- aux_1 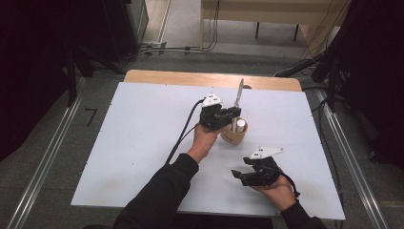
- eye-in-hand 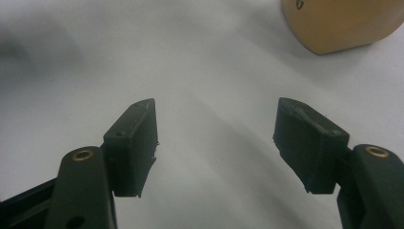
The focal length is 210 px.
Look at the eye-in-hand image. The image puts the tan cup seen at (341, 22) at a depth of 119 mm.
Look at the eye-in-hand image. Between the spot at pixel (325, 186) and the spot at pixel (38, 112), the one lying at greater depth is the spot at pixel (38, 112).
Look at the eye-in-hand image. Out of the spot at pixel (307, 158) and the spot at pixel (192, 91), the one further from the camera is the spot at pixel (192, 91).
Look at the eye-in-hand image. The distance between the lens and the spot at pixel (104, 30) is 187 mm.
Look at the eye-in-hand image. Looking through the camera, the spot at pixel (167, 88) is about 153 mm away.
